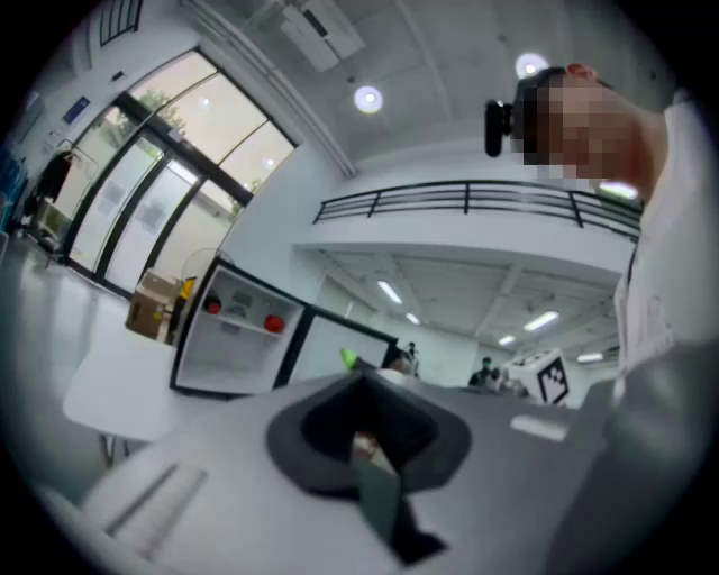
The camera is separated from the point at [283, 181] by 300.1 cm.
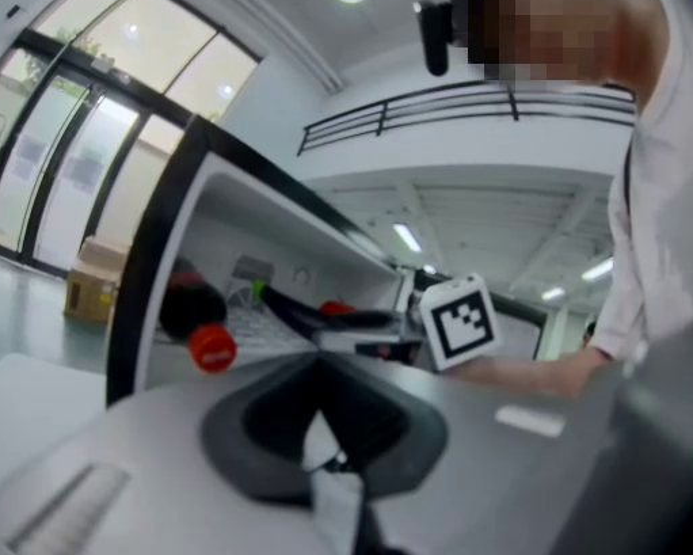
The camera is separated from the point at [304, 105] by 287.4 cm.
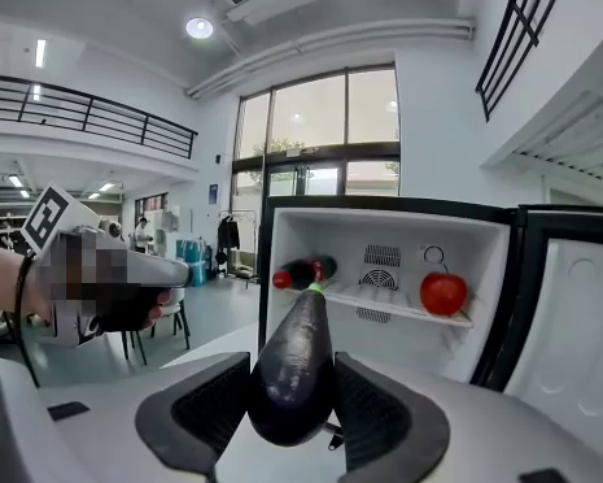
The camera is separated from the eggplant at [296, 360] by 9.3 cm.
